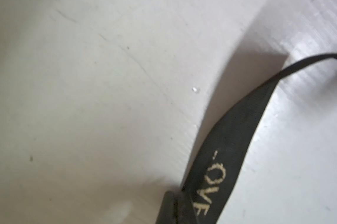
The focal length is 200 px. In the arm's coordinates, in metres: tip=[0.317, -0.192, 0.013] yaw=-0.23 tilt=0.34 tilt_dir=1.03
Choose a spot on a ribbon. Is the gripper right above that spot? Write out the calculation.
Ribbon: pixel (233, 135)
Spot straight below the gripper: (175, 202)
Offset right in the image: about 0.026 m
Offset up in the image: about 0.033 m
Image right, in the arm's axes = (cos(yaw), sin(yaw)) = (cos(-0.23), sin(-0.23)) = (0.974, -0.228)
Image up, in the arm's axes = (-sin(yaw), cos(yaw)) = (0.228, 0.974)
Move = offset right * image right + offset up * image up = 0.026 * (0.974, -0.228) + 0.033 * (0.228, 0.974) = (0.033, 0.026) m
New position = tip + move = (0.317, -0.192) + (0.033, 0.026) = (0.350, -0.166) m
Distance to move = sqrt(0.033^2 + 0.026^2) = 0.042 m
Lined up (within 0.02 m)? 0.042 >= 0.02, so no
